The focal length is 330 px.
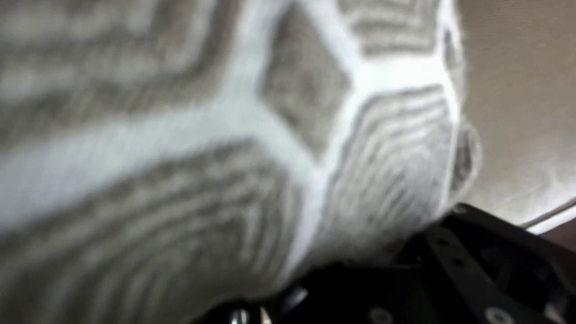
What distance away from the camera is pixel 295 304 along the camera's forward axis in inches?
3.33

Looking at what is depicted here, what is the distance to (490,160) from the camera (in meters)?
0.522

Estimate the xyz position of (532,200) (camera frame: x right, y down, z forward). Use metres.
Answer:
(0.382, 0.060, 0.524)

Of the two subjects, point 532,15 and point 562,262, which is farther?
point 532,15

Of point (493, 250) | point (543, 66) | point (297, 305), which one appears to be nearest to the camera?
point (297, 305)

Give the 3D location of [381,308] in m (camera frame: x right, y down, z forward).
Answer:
(0.019, 0.031, 0.071)

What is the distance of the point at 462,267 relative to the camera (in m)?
0.087

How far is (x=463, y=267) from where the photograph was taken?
0.087 metres

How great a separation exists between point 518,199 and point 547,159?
7.4cm

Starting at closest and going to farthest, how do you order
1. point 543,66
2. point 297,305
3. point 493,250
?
point 297,305 → point 493,250 → point 543,66

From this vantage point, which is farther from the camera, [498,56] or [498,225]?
[498,56]

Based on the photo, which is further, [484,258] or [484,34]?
[484,34]

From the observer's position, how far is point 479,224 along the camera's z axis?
0.375 feet

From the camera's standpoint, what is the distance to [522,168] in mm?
515

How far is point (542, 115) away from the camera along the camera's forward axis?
501mm

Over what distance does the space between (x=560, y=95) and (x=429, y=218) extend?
1.753 ft

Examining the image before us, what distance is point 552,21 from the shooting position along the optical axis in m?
0.494

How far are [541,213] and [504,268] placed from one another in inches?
21.36

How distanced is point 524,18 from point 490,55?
7.0 centimetres

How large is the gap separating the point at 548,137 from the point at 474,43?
0.603 feet

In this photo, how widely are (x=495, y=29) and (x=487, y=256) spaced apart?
0.542m

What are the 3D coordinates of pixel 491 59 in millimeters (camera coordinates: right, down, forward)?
(315, -162, 520)

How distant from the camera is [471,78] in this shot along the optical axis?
52.8 centimetres
